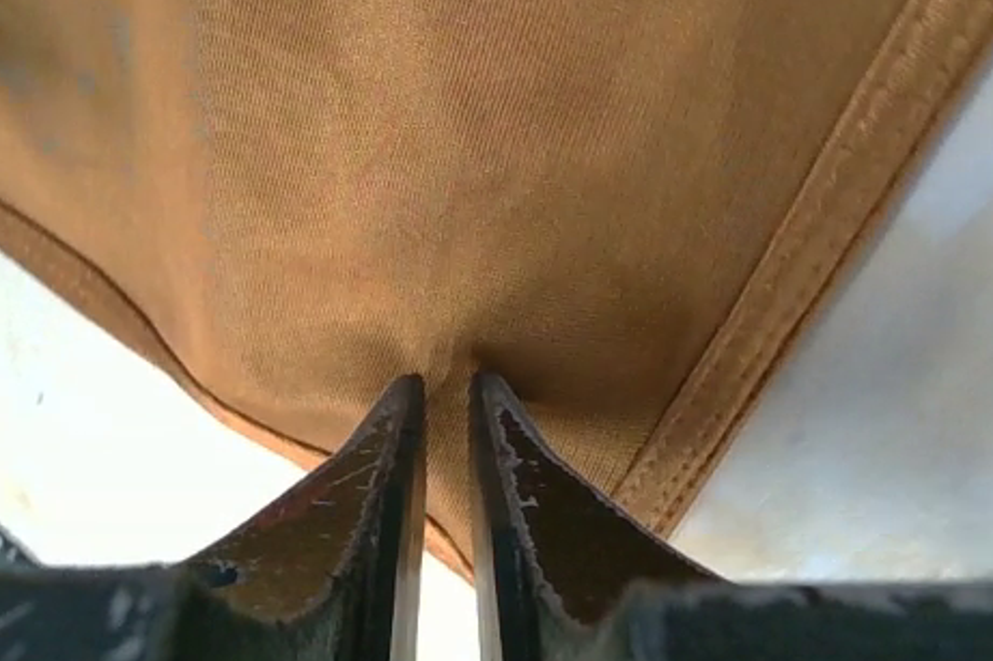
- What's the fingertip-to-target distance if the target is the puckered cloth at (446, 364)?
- 4 millimeters
